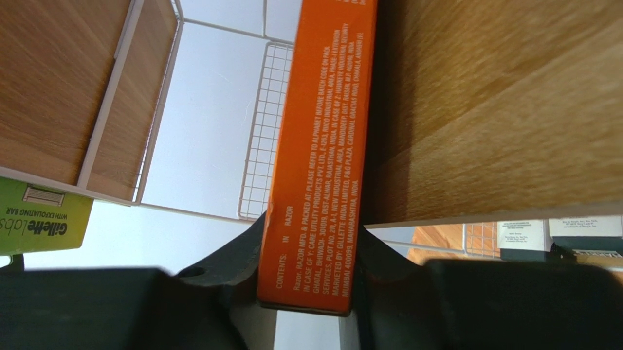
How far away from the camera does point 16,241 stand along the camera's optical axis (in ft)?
0.554

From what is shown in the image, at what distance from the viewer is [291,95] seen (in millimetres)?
93

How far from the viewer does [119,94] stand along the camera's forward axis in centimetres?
22.6

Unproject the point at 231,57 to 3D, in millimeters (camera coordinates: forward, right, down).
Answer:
(554, -134, -207)

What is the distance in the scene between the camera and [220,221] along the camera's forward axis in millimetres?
639

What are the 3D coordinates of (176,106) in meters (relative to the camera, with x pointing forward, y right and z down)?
(0.564, -0.236, -0.122)

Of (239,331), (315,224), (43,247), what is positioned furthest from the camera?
(43,247)

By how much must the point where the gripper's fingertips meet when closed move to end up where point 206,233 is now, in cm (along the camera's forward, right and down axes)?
(49.3, -20.7, 10.4)

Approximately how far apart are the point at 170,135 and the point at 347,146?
55.8 cm

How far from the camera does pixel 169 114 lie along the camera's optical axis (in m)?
0.566

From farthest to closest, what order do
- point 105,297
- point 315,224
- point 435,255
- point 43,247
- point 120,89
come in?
point 435,255 > point 120,89 > point 43,247 > point 315,224 > point 105,297

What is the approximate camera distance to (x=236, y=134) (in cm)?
59.0

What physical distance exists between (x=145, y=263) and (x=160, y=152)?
24.3 centimetres

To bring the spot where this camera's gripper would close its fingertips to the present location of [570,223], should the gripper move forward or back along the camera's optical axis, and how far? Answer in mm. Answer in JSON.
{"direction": "forward", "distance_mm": 99}

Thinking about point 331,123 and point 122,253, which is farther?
point 122,253

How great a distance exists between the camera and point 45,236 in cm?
18.7

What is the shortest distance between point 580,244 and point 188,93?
0.569 metres

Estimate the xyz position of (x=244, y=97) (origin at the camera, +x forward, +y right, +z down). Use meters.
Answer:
(0.576, -0.116, -0.141)

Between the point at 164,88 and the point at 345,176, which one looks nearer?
the point at 345,176

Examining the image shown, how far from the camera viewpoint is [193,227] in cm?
63.7

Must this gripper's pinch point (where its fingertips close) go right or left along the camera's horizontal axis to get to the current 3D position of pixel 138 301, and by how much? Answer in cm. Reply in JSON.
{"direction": "left", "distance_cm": 1.7}

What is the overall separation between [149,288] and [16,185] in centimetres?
18.8

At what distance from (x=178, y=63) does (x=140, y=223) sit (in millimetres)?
321

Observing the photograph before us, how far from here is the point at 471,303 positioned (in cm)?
3.1

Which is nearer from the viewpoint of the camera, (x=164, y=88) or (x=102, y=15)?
(x=102, y=15)

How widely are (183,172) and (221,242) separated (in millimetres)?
165

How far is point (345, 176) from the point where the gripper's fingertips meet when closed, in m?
0.065
